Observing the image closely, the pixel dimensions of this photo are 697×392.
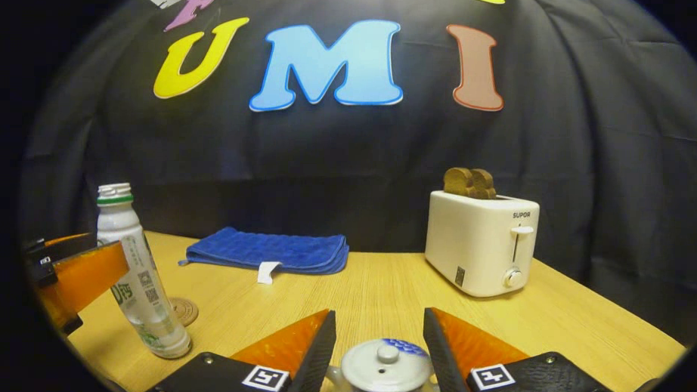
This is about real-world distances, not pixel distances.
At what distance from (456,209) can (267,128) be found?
45.4 cm

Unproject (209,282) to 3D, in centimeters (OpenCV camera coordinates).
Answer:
(-25.5, 16.8, 35.1)

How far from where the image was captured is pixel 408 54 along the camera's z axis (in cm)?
48.1

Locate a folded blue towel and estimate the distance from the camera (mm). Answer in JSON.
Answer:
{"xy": [267, 252], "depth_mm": 468}

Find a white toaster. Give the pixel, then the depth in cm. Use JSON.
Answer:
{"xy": [482, 240], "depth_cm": 28.6}

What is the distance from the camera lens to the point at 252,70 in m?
0.502

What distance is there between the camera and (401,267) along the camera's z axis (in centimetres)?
45.4

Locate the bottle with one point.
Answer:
(134, 275)

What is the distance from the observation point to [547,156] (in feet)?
1.492

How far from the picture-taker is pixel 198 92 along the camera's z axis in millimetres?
507

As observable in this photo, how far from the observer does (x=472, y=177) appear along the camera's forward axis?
0.372 meters

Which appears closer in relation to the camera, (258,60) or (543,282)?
(543,282)

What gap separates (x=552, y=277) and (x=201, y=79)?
96.4 centimetres

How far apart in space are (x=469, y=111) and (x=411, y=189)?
0.267m

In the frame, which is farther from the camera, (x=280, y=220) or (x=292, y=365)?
(x=280, y=220)

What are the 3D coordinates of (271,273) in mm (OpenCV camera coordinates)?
(-151, 164, 416)

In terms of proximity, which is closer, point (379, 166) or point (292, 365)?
point (292, 365)

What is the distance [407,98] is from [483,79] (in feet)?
0.746

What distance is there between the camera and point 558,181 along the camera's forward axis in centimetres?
43.7

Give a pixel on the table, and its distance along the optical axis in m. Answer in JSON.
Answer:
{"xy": [373, 294], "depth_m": 0.344}

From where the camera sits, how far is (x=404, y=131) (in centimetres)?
51.0
